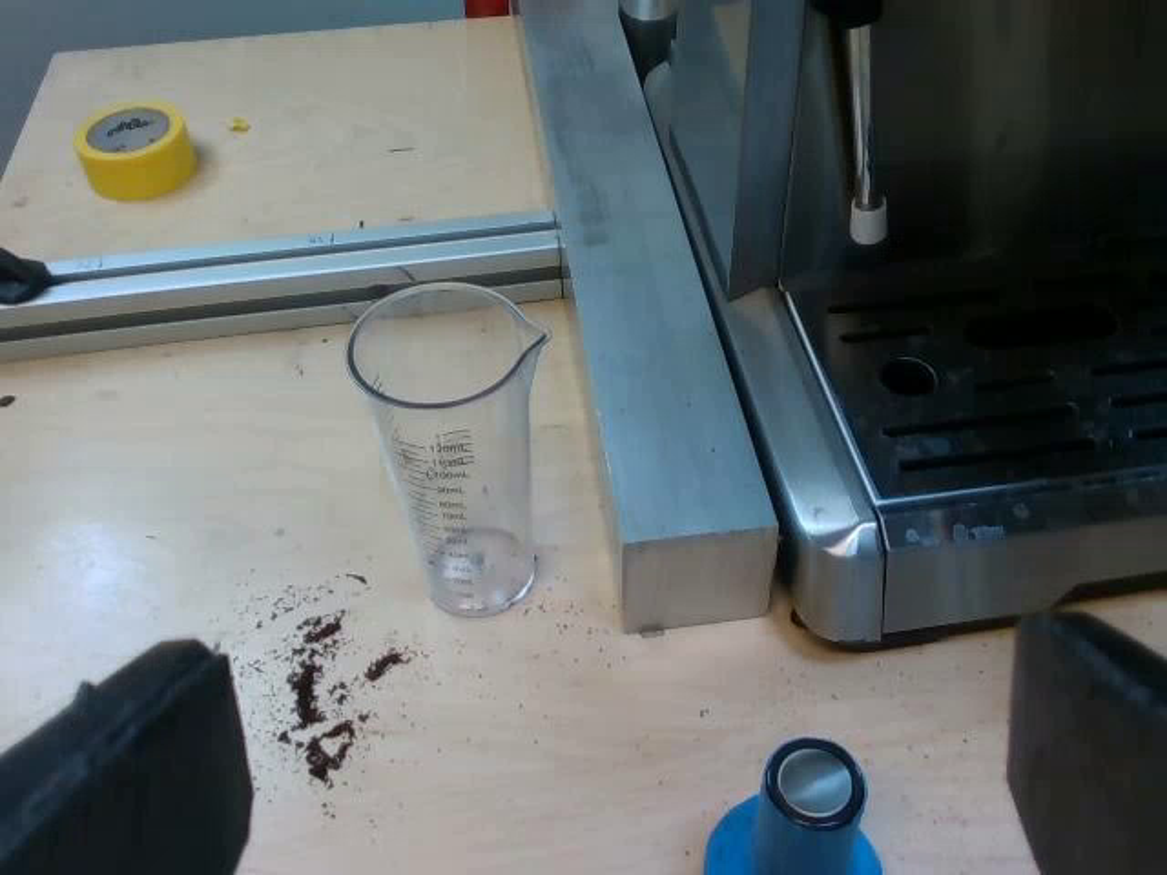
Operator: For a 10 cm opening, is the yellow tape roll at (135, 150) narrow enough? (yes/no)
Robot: yes
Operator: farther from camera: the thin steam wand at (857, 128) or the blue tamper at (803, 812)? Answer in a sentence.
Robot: I'd go with the thin steam wand.
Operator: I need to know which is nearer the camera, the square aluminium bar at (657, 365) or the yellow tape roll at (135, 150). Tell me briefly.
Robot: The square aluminium bar.
